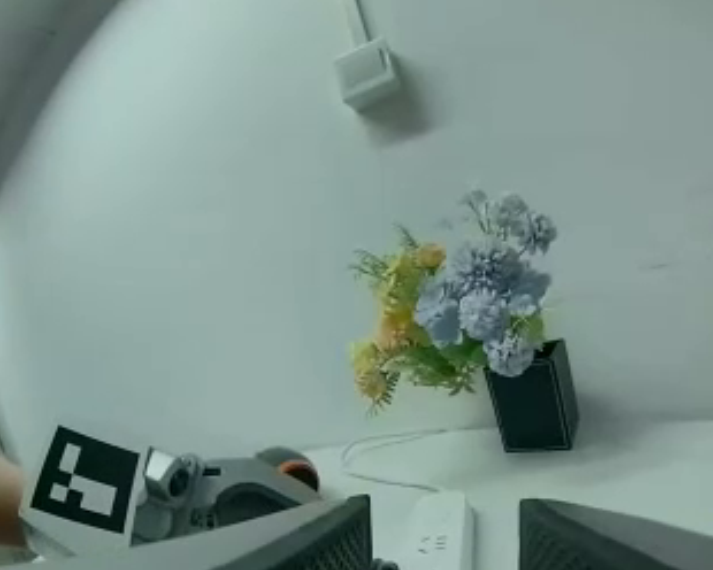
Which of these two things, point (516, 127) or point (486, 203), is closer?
point (486, 203)

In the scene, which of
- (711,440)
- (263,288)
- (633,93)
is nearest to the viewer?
(711,440)

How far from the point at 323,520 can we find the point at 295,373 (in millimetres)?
575

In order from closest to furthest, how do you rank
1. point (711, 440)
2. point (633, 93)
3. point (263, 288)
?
1. point (711, 440)
2. point (633, 93)
3. point (263, 288)

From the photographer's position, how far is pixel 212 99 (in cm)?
71.7

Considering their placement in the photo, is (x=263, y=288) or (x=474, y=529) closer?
(x=474, y=529)

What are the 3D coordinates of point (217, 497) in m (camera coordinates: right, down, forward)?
(-0.102, 0.142, 0.214)

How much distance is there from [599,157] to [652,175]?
82mm

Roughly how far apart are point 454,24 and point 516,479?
67.2cm

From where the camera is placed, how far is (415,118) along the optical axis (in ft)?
1.723

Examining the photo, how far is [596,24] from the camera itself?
1.289ft

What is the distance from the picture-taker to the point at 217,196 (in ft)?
2.331

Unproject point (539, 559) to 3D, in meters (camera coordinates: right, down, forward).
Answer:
(0.051, 0.082, 0.074)

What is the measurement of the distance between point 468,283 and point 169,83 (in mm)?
901

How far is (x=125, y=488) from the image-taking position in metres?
0.171

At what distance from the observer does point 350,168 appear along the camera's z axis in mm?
577

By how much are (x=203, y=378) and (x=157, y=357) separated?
17.5cm

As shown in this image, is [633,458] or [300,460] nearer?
[633,458]

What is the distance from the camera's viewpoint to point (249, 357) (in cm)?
69.4

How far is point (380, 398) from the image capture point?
0.351 m

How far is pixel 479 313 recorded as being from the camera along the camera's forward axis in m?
0.268

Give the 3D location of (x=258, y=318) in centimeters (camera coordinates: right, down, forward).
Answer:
(-19.0, 6.2, 67.7)

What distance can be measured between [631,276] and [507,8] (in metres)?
0.467
